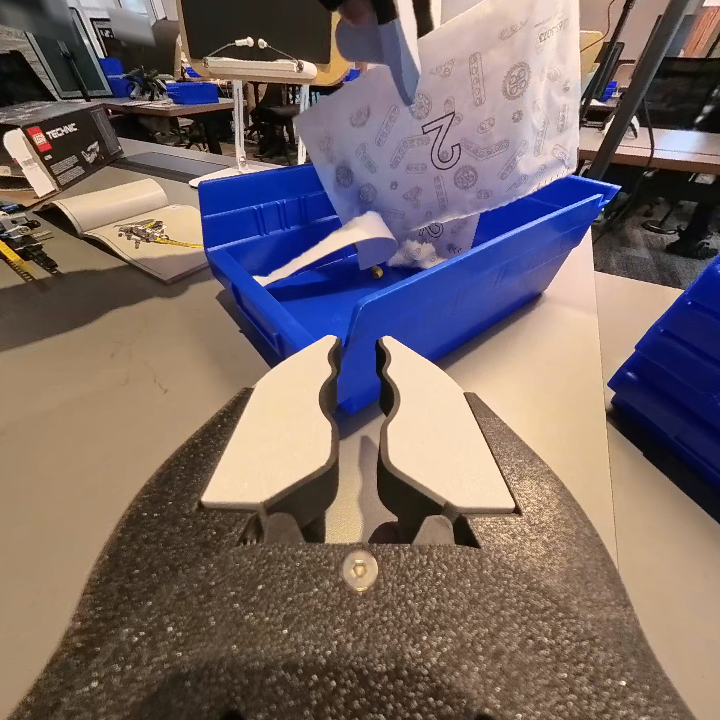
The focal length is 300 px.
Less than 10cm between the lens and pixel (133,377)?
No

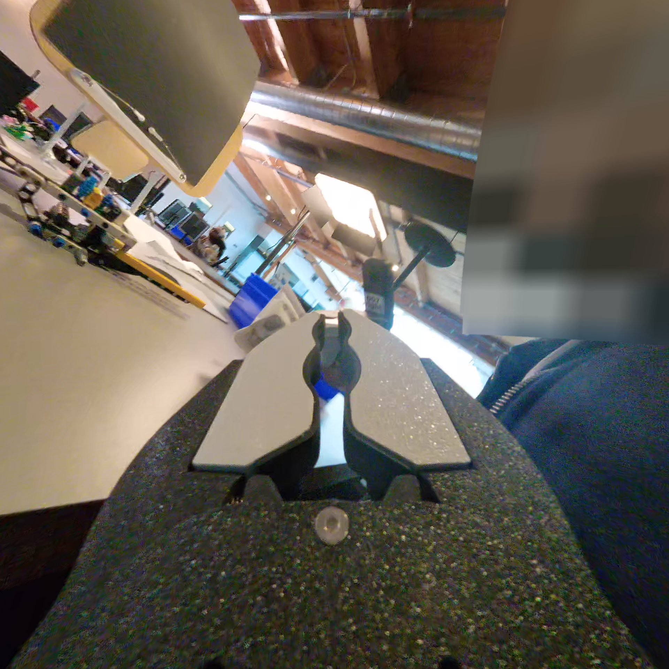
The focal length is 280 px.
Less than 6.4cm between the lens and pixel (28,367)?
No

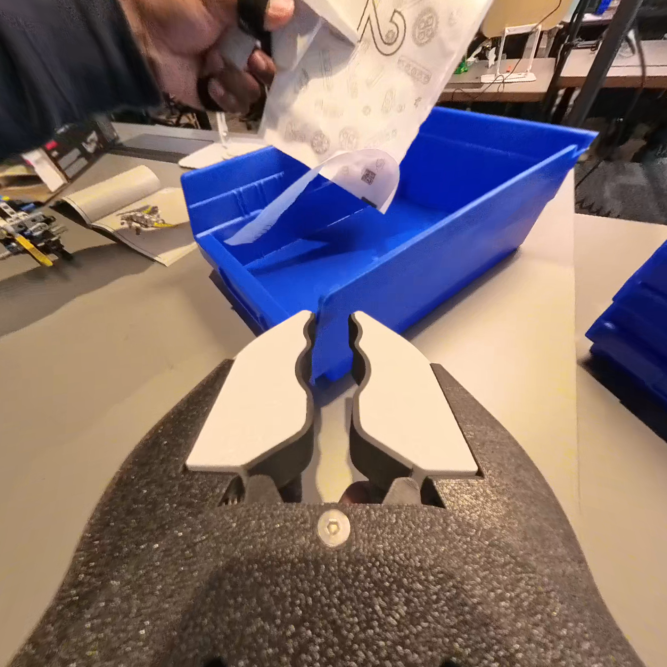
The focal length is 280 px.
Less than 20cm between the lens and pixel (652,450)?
No

